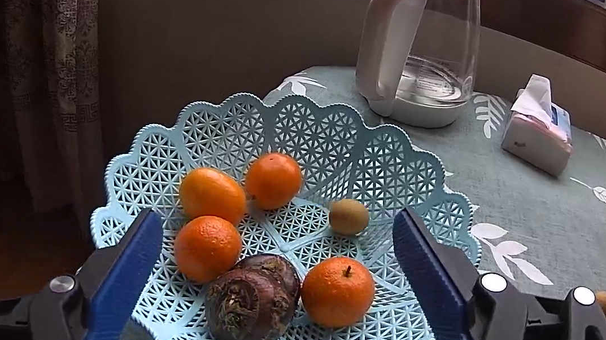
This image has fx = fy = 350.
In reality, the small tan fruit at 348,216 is 1 inch wide.
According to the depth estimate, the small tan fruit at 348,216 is 9 inches from the camera.
